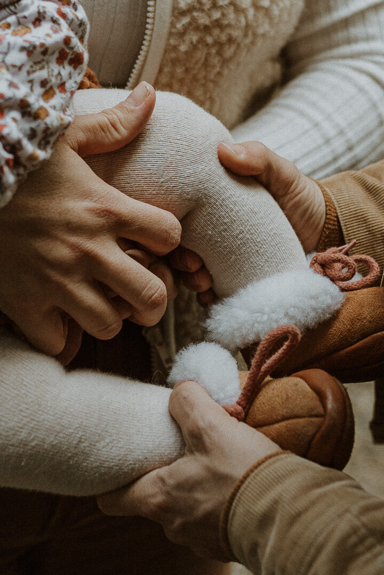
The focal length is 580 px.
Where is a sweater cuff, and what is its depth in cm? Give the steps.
Position in the image: (231, 502)
Opposite edges: (222, 547), (280, 449)
Apparent size = sqrt((280 - 222)^2 + (547 - 449)^2) = 114 px
Real size: about 5.7 cm
Distance = focal length * real size / apparent size = 580 * 5.7 / 114 = 29.0 cm
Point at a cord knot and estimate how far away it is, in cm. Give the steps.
Position in the image: (345, 267)
Opposite edges: (311, 259), (378, 277)
Apparent size = sqrt((378 - 311)^2 + (277 - 259)^2) = 69 px
Real size: about 4.4 cm
Distance = focal length * real size / apparent size = 580 * 4.4 / 69 = 37.0 cm
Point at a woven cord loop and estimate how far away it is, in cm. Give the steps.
Position in the image: (265, 365)
Opposite edges: (232, 416), (290, 325)
Apparent size = sqrt((290 - 232)^2 + (416 - 325)^2) = 108 px
Real size: about 6.2 cm
Distance = focal length * real size / apparent size = 580 * 6.2 / 108 = 33.3 cm
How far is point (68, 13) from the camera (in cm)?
31.5
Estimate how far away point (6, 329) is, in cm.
34.7
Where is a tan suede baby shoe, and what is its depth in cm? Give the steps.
Position in the image: (296, 406)
Opposite edges: (253, 359), (348, 460)
Apparent size = sqrt((348 - 253)^2 + (460 - 359)^2) = 139 px
Real size: about 7.6 cm
Distance = focal length * real size / apparent size = 580 * 7.6 / 139 = 31.7 cm
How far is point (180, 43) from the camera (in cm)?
42.0
